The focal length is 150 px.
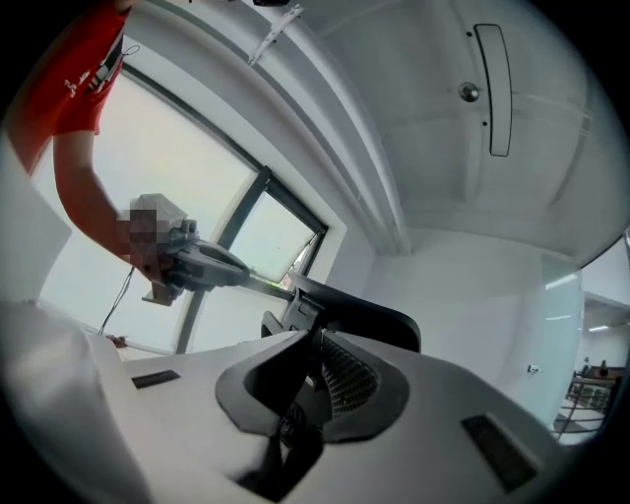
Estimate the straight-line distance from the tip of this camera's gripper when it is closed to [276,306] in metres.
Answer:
1.528

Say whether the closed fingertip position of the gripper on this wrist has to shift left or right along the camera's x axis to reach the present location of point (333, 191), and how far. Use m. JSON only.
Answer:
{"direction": "right", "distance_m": 0.187}

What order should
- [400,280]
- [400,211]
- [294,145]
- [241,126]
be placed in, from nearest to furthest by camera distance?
[241,126] < [294,145] < [400,211] < [400,280]

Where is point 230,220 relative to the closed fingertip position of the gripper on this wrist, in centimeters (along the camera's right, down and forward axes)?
(-62.0, -28.0, 90.1)

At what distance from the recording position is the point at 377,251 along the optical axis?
8.097 feet

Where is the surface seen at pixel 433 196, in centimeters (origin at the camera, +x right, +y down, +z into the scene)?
(224.6, -104.5, 228.3)

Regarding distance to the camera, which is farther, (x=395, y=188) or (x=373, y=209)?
(x=373, y=209)

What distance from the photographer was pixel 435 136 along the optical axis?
1.474m

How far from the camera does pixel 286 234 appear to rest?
151.1 cm

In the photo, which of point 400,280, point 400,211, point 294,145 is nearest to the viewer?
point 294,145

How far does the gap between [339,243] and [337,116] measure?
46.01 inches

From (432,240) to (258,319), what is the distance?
264.9 cm

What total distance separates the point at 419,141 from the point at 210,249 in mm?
2823

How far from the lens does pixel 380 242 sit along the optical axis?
87.81 inches

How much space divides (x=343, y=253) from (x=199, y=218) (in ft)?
4.633

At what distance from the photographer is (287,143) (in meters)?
0.999

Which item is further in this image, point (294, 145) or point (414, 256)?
point (414, 256)

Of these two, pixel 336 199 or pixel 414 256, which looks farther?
pixel 414 256

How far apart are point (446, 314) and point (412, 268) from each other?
817 millimetres

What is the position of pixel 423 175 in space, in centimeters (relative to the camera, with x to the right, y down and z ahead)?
(195.4, -136.3, 215.0)

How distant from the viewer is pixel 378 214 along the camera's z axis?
1.579 meters

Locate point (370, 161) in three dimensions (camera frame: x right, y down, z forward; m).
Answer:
(0.493, -0.796, 1.158)

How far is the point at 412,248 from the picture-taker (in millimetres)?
2154

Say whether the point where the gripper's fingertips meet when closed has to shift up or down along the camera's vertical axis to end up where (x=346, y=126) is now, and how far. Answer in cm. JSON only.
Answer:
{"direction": "up", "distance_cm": 97.3}

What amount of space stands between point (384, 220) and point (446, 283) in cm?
125.6

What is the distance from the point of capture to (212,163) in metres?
0.925

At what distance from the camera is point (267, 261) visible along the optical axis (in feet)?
4.613
